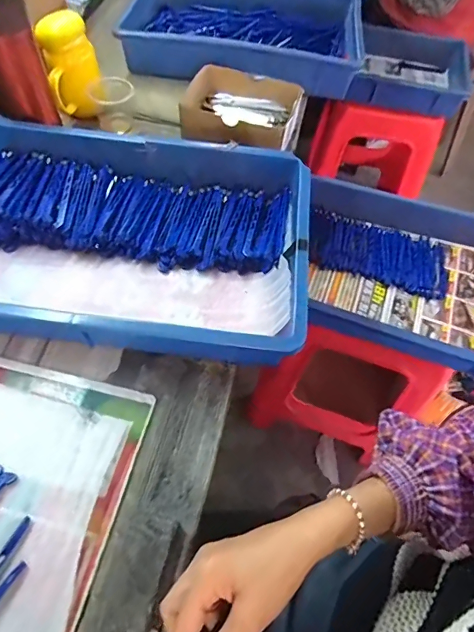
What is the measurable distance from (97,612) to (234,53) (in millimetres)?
756

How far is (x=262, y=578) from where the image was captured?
0.298 m

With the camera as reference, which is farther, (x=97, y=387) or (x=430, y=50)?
(x=430, y=50)

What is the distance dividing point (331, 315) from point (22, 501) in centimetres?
43.8

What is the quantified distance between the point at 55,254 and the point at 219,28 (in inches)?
22.55

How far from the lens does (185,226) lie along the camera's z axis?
0.525 m

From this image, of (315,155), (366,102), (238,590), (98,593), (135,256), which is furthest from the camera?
(315,155)

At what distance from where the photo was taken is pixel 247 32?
75.9 cm

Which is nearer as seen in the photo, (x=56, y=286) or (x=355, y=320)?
(x=56, y=286)

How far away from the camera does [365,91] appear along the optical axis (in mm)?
989

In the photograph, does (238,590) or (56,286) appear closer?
(238,590)

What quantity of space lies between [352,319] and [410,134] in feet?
2.182

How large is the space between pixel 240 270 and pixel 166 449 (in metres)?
0.227

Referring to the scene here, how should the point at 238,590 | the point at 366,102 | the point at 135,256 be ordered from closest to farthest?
the point at 238,590 → the point at 135,256 → the point at 366,102

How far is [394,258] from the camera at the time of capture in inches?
28.73

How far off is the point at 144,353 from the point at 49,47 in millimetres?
457

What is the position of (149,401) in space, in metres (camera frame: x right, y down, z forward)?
(-0.091, 0.088, 0.429)

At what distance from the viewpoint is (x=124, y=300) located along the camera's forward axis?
482 millimetres

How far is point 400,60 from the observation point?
1.067m

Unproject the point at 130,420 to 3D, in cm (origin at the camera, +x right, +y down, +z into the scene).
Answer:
(-10.7, 10.5, 41.7)

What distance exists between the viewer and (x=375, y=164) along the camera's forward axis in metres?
1.401

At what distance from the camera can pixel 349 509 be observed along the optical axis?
0.317 meters

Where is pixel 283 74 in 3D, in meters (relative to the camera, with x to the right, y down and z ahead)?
(0.078, -0.408, 0.680)
